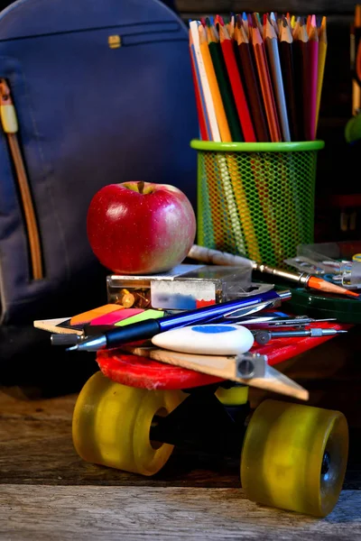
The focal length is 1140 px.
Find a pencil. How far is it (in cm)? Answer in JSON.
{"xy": [218, 140], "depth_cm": 75.4}
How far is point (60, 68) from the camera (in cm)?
79.0
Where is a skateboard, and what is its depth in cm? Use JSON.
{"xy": [213, 424], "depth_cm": 68.4}
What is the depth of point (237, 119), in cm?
74.5
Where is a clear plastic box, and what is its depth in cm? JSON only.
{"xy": [184, 288], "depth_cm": 69.7}
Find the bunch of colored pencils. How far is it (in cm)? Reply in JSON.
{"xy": [258, 77], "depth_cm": 73.2}
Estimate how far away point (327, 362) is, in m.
0.895
